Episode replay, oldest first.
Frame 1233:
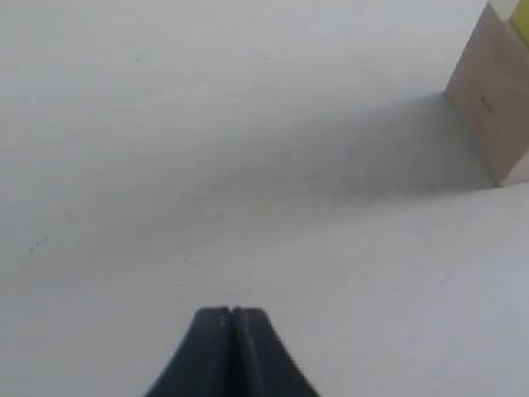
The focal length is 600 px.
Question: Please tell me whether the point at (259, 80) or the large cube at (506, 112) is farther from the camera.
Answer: Probably the point at (259, 80).

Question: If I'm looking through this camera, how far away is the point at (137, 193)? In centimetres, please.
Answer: Its depth is about 36.7 cm.

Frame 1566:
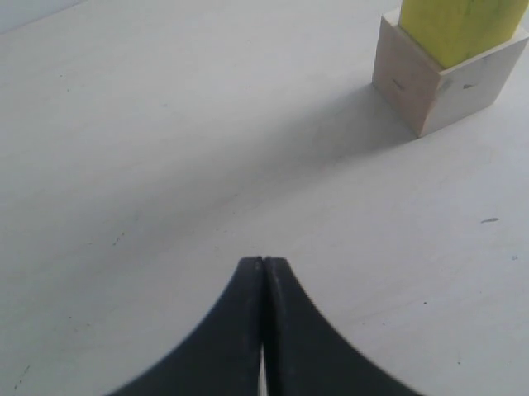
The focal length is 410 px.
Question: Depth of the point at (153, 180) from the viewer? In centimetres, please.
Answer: Around 38.1 cm.

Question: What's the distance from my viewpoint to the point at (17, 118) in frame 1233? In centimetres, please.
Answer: 39.0 cm from the camera.

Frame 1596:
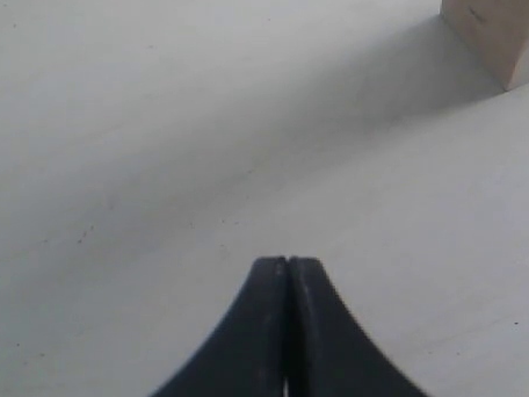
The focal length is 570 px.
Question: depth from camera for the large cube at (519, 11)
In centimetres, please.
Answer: Close to 30.4 cm.

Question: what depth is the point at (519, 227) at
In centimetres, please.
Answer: Somewhere near 31.9 cm.

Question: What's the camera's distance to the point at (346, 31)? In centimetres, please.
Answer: I'd say 39.9 cm.

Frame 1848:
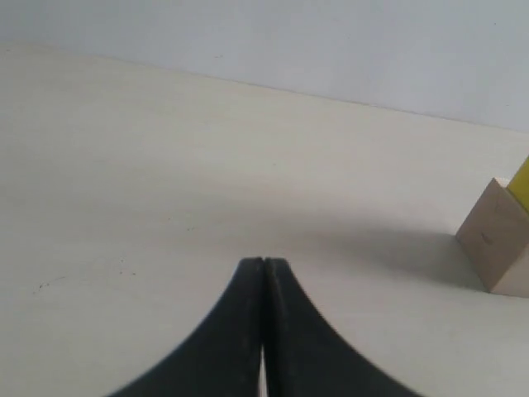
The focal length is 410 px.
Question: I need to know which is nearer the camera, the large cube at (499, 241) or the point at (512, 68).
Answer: That would be the large cube at (499, 241).

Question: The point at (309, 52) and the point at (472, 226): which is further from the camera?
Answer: I think the point at (309, 52).

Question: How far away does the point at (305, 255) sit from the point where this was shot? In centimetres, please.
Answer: 37.4 cm from the camera.

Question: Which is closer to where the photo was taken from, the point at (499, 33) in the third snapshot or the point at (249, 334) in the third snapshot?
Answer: The nearer one is the point at (249, 334) in the third snapshot.

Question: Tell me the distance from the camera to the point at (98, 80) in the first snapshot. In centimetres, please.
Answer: The camera is 40.8 cm from the point at (98, 80) in the first snapshot.

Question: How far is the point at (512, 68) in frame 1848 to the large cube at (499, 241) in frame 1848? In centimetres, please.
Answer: Best guess: 40.1 cm.

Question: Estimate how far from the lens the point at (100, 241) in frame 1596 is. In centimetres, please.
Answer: Around 35.9 cm.

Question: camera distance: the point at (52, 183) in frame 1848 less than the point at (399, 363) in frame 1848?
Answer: no

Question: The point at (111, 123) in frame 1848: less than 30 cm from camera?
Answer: no

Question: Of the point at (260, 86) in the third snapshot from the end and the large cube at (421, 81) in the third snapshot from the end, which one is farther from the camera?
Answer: The point at (260, 86) in the third snapshot from the end.

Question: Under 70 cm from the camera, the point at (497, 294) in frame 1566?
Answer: yes

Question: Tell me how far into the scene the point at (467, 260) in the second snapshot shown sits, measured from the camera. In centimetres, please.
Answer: 30.9 cm from the camera.

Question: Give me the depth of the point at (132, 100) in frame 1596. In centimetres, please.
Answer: 40.4 cm.

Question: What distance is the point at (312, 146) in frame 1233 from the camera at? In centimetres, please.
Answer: About 38.9 cm.

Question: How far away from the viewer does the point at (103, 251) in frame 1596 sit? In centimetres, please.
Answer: Maybe 35.6 cm.

